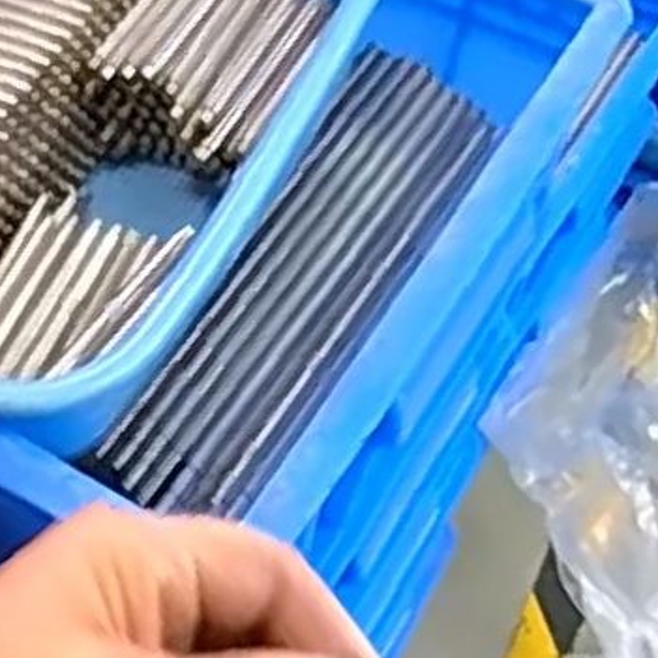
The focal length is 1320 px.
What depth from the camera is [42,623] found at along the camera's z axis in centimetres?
28.0

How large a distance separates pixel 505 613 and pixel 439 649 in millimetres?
52

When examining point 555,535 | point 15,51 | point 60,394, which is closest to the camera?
point 60,394

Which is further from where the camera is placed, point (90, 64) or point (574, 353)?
point (574, 353)

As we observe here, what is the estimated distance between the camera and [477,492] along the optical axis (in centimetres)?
94.4

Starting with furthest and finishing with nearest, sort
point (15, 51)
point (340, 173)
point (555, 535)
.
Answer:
point (555, 535), point (340, 173), point (15, 51)

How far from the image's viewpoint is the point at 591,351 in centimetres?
95.6

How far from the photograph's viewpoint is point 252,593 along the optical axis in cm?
30.2

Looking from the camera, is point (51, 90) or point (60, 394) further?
point (51, 90)

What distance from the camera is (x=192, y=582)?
29.6 cm

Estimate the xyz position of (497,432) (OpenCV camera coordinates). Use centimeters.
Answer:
(10.8, 6.7, 88.0)

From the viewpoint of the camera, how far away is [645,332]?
3.258ft

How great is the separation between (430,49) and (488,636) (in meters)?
0.476

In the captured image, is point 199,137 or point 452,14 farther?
point 452,14

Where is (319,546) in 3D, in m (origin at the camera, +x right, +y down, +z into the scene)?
(-0.004, 0.077, 0.473)

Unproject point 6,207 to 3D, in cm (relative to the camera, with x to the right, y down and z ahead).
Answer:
(-11.9, -4.5, 47.8)

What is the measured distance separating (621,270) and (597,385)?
0.095 meters

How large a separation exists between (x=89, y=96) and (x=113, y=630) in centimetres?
27.7

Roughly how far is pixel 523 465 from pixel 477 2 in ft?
1.371

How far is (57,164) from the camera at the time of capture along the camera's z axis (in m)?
0.502

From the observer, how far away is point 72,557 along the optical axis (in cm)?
28.8

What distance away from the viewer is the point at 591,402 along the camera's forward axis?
3.099 ft
